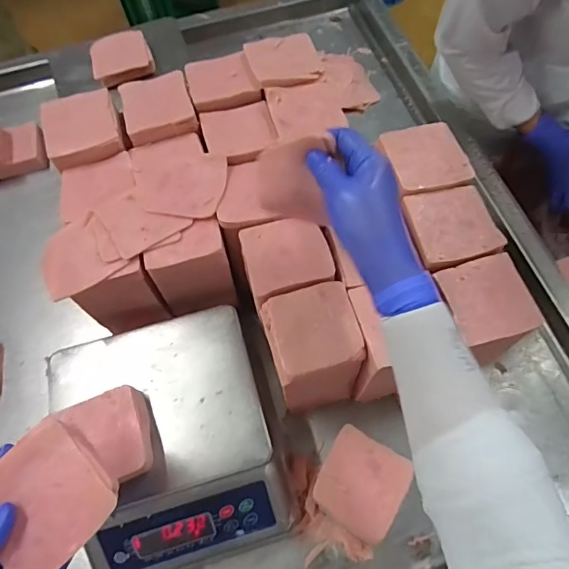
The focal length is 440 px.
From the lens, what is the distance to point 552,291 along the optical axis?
61.0cm

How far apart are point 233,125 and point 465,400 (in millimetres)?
428

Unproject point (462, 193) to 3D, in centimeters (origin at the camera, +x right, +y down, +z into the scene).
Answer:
(20.3, -10.3, 50.2)

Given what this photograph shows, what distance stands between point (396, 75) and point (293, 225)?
517 millimetres

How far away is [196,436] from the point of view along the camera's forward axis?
18.27 inches

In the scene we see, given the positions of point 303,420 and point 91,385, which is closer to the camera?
point 91,385

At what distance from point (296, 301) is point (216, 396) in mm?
138

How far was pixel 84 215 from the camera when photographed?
508mm

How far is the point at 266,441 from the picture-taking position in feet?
1.508

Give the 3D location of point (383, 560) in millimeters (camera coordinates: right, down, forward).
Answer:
(115, 319, 510)

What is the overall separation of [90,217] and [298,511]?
16.79 inches

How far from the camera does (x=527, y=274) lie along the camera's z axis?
62.1cm

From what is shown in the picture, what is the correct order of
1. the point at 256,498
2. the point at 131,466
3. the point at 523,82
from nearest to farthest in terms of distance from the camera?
1. the point at 131,466
2. the point at 256,498
3. the point at 523,82

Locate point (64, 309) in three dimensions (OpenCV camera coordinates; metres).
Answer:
(-0.344, 0.040, 0.689)

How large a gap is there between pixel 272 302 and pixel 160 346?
0.494ft

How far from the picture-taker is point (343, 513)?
473 millimetres

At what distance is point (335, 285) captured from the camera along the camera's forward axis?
46.2 centimetres

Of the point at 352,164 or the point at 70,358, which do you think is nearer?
the point at 352,164

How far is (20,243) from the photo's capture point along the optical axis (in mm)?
738

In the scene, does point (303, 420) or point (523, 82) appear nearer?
point (303, 420)

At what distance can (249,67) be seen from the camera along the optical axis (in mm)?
582

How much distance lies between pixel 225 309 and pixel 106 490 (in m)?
0.243

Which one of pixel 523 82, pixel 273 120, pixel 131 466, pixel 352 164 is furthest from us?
pixel 523 82
